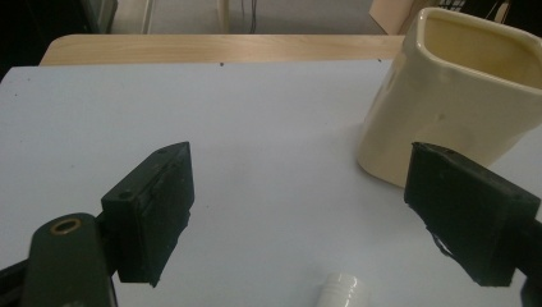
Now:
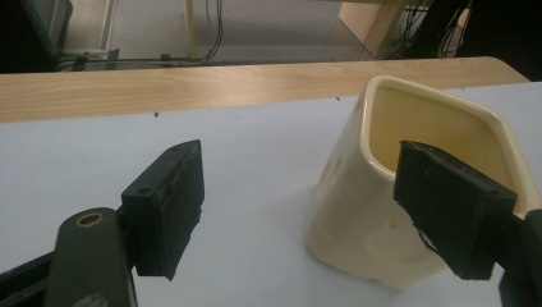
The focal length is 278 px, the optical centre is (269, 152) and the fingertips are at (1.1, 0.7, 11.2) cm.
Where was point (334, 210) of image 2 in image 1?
[388, 115]
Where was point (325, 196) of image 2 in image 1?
[377, 110]
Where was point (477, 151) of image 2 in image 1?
[516, 70]
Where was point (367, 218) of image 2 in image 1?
[420, 112]
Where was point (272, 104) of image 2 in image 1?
[319, 61]
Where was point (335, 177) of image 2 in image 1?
[389, 88]
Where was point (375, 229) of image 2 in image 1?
[425, 124]
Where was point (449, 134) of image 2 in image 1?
[490, 61]
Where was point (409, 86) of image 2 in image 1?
[456, 16]
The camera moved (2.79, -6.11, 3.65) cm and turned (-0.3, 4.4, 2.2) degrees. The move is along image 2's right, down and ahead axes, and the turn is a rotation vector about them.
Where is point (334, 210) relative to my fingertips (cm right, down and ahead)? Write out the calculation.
Match in image 1: (388, 115)
Lens distortion: small
With the camera's turn undone = (388, 115) rotated by (0.3, -4.4, -2.2) degrees = (362, 111)
Disparity in y = 111 - 210 = -99 px
Pixels from centre = 111 - 152 = -41 px
Depth = (focal length * move down - pixels from centre * move ahead) / disparity = (278 * (-6.11) - (-41) * 3.65) / (-99) = (-1698.58 - (-149.65)) / (-99) = -1548.93 / (-99) = 15.6 cm
Right of the camera = (x - centre x) * depth / focal length = (334 - 269) * 15.6 / 278 = 3.6 cm
Down from the camera = (y - centre y) * depth / focal length = (210 - 152) * 15.6 / 278 = 3.3 cm
From the fingertips = (right, down, depth) - fingertips = (3.6, 3.3, 15.6) - (1.1, 0.7, 11.2) = (2.5, 2.6, 4.4) cm
Is that point where the fingertips would close? no
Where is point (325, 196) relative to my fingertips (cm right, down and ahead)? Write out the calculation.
Match in image 1: (377, 110)
Lens distortion: small
With the camera's turn undone = (377, 110) rotated by (0.3, -4.4, -2.2) degrees = (352, 106)
Disparity in y = 106 - 196 = -90 px
Pixels from centre = 106 - 152 = -46 px
Depth = (focal length * move down - pixels from centre * move ahead) / disparity = (278 * (-6.11) - (-46) * 3.65) / (-90) = (-1698.58 - (-167.9)) / (-90) = -1530.68 / (-90) = 17.0 cm
Right of the camera = (x - centre x) * depth / focal length = (325 - 269) * 17.0 / 278 = 3.4 cm
Down from the camera = (y - centre y) * depth / focal length = (196 - 152) * 17.0 / 278 = 2.7 cm
From the fingertips = (right, down, depth) - fingertips = (3.4, 2.7, 17.0) - (1.1, 0.7, 11.2) = (2.3, 2.0, 5.8) cm
Is that point where the fingertips would close? no
